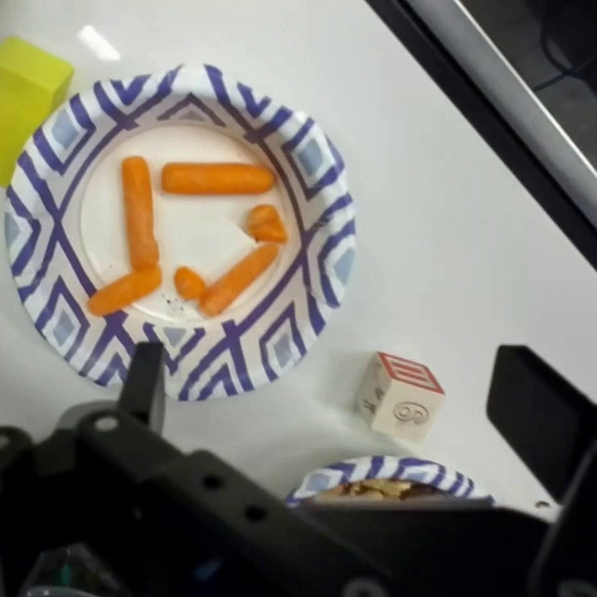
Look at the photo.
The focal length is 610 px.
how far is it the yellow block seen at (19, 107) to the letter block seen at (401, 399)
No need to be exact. That's roughly 221mm.
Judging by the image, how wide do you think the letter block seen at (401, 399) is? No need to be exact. I'd say 39mm.
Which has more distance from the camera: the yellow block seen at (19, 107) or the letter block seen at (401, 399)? Farther: the letter block
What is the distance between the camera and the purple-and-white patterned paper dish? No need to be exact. That's 252mm.
